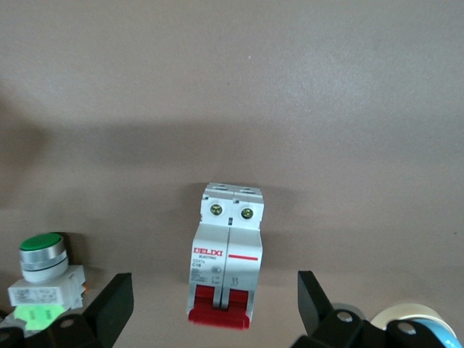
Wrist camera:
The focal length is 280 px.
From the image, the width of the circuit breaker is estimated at 0.036 m.
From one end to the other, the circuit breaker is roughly 0.086 m.
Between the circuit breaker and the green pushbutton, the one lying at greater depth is the green pushbutton.
